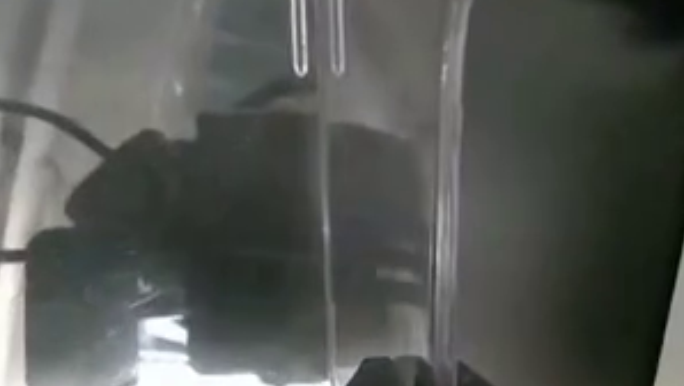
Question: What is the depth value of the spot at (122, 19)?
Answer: 16.7 centimeters

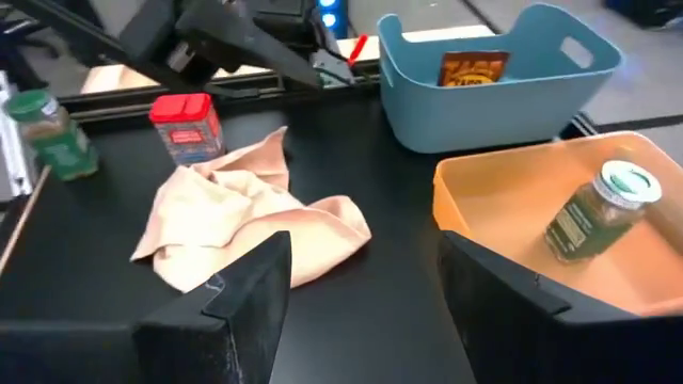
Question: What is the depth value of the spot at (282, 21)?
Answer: 44.1 centimeters

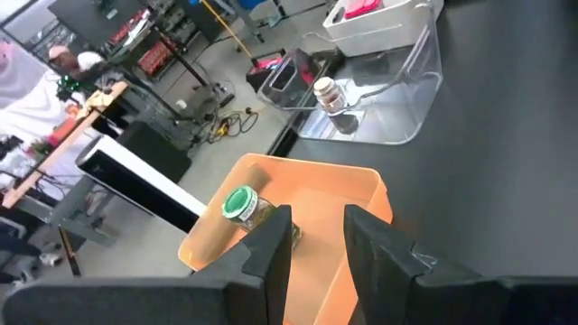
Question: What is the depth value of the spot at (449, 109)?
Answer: 38.9 centimeters

